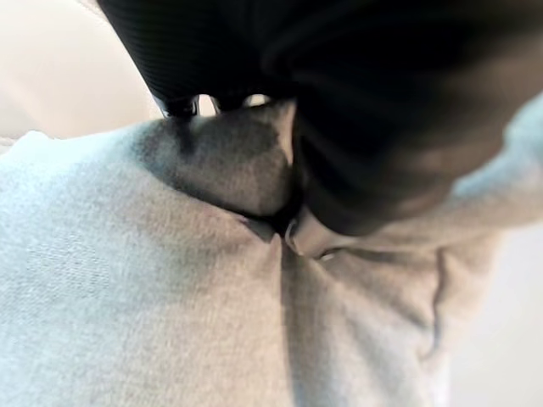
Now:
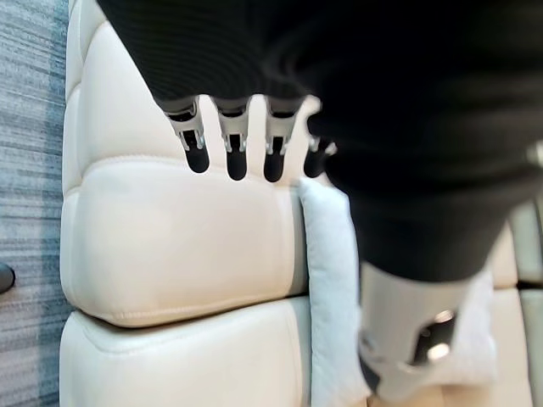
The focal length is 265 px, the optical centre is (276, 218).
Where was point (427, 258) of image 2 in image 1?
on the gripper
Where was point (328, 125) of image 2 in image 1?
on the gripper
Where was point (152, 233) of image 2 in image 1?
out of view
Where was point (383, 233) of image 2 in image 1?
on the gripper
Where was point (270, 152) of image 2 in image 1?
moved
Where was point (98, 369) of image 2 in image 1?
out of view
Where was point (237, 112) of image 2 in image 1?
on the gripper
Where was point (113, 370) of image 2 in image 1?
out of view
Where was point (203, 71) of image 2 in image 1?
on the gripper
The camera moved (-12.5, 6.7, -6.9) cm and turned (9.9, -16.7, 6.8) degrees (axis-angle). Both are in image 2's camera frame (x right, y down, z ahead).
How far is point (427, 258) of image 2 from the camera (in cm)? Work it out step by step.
Match in image 1: it moves with the camera, so can't triangulate
Depth ≈ 6.2 cm
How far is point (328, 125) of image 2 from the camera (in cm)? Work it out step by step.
Match in image 1: it moves with the camera, so can't triangulate
Depth ≈ 6.2 cm
